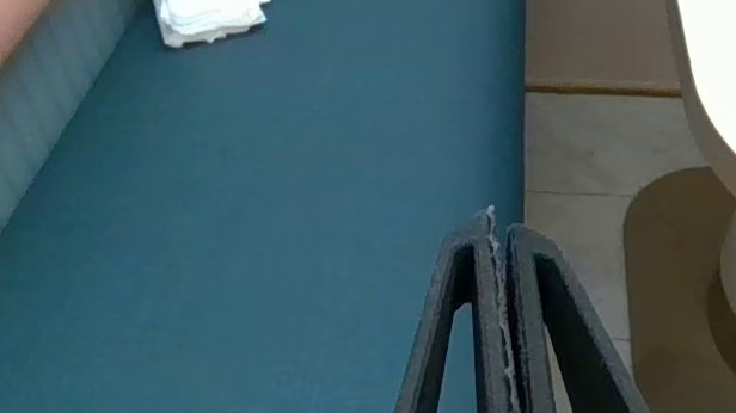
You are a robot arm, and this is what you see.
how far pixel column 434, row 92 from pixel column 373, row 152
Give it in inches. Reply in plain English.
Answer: The direct distance between pixel column 434, row 92 and pixel column 373, row 152 works out to 4.8 inches.
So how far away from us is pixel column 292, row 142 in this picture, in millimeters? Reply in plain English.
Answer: From the lens, pixel column 292, row 142 is about 833 millimeters away.
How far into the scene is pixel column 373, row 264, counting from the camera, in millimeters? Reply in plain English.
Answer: Seen from the camera, pixel column 373, row 264 lies at a depth of 696 millimeters.
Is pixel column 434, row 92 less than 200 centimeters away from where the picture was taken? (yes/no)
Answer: yes
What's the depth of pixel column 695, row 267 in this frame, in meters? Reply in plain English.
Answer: Seen from the camera, pixel column 695, row 267 lies at a depth of 1.232 meters.
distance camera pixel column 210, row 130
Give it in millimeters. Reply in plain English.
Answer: Pixel column 210, row 130 sits 858 millimeters from the camera.
